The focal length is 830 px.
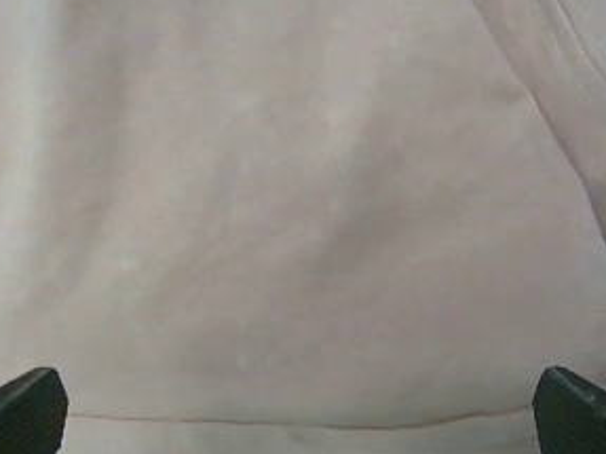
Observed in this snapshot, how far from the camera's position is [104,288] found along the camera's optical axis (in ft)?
0.699

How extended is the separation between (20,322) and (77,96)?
62 millimetres

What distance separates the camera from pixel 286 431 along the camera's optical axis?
21.0 cm

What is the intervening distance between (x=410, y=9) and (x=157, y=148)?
69mm

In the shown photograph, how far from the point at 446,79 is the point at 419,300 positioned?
0.052 m

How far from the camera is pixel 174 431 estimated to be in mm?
216

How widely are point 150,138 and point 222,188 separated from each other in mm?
22

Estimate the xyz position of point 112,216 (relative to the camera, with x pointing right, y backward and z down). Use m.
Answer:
(-0.048, -0.210, -0.002)

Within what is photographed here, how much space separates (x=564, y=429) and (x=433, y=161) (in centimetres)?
7.9

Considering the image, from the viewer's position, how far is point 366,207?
197mm

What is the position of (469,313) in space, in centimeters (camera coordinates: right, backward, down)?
(4.0, -19.6, 2.1)

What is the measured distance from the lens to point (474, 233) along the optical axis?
19.3 cm

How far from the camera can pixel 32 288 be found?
217mm

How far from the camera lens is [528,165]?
0.619 ft

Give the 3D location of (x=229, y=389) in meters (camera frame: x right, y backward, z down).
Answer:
(-0.019, -0.211, 0.042)

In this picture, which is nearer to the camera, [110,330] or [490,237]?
[490,237]

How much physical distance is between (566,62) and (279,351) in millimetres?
95

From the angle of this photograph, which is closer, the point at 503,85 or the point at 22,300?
the point at 503,85

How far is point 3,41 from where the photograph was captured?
20.8 cm

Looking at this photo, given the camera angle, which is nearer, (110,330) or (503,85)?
(503,85)

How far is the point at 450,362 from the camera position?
0.652 feet
